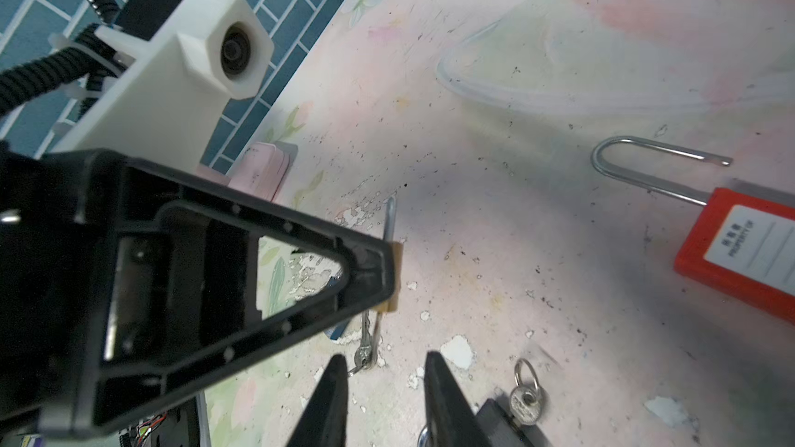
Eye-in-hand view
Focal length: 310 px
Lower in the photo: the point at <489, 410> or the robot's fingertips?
In the photo, the point at <489, 410> appears lower than the robot's fingertips.
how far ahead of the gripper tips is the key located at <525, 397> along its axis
0.042 m ahead.
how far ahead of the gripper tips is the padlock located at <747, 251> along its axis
0.042 m ahead.
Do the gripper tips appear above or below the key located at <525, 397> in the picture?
In the picture, the gripper tips are above the key located at <525, 397>.
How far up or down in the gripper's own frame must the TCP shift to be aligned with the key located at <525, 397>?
Go 0.084 m down.
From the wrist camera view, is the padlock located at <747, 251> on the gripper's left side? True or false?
False
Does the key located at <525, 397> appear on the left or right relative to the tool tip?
Hmm, right.
